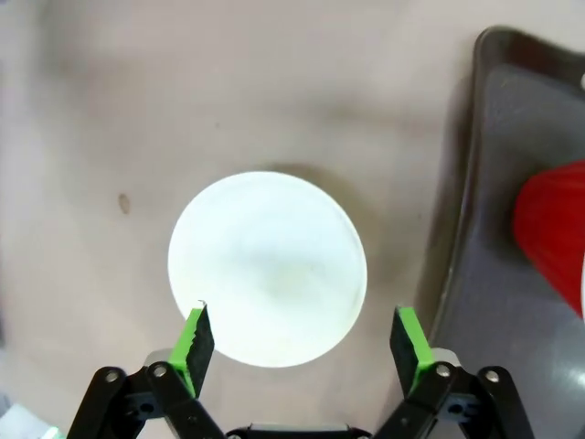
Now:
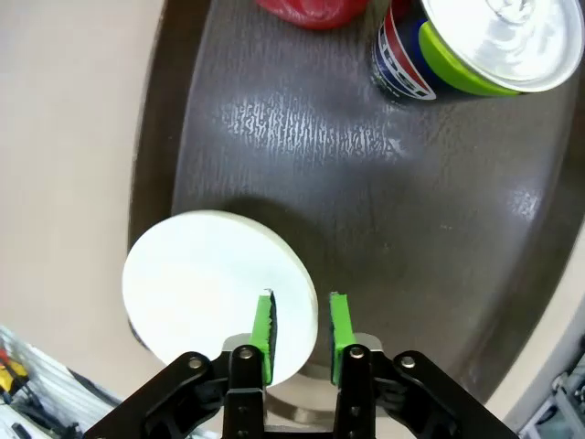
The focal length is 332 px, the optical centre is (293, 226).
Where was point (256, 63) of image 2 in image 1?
[498, 290]
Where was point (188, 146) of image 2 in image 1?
hidden
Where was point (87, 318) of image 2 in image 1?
out of view
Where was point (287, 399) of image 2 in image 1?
out of view
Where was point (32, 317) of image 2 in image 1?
out of view
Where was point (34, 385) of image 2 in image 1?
out of view
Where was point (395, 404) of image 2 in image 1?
on the gripper
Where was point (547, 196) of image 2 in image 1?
out of view
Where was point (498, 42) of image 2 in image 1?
out of view
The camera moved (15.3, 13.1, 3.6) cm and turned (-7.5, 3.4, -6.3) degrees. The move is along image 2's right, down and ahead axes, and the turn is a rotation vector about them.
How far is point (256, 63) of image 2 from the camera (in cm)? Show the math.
Same point in image 1: (498, 290)
Lens distortion: too large to triangulate
Estimated depth ≈ 18.2 cm
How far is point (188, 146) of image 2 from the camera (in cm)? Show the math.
Same point in image 1: hidden, so can't triangulate
Estimated depth ≈ 20.2 cm
